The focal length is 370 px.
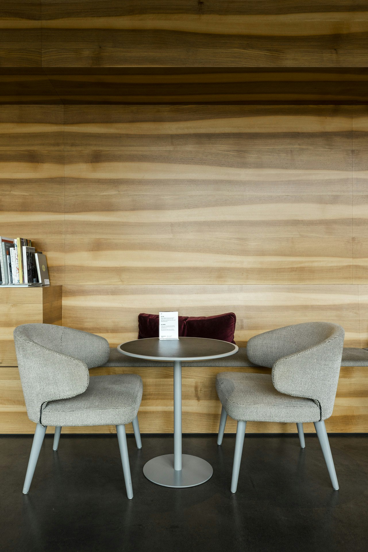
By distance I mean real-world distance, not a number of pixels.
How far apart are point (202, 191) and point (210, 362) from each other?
1.57 meters

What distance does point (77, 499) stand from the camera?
2025mm

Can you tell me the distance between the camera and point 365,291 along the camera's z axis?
334cm

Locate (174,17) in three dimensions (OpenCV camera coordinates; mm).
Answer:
(-76, -2000, 2852)

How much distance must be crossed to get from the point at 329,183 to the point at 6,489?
342 cm

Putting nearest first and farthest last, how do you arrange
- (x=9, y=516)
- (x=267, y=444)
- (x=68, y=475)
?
(x=9, y=516) < (x=68, y=475) < (x=267, y=444)

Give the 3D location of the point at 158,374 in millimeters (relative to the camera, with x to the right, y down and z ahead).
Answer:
(-199, 767, 2877)

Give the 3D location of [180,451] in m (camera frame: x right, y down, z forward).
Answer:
(-0.02, 1.07, 2.25)

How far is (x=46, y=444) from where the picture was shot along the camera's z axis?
2.70 meters

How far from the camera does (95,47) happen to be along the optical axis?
9.37 ft

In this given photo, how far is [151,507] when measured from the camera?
1.94 meters

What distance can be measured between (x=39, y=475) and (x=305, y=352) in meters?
1.77

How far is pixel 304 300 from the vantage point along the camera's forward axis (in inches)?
132

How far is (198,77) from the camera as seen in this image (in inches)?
118

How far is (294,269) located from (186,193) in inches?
48.3

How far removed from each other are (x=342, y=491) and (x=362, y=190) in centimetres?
254

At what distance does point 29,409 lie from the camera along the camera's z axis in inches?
80.1

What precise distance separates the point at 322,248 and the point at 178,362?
1.98 meters

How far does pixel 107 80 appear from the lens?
9.92 ft

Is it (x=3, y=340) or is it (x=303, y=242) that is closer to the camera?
(x=3, y=340)

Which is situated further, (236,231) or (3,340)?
(236,231)

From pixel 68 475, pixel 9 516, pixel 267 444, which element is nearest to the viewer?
pixel 9 516

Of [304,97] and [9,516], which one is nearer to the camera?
[9,516]
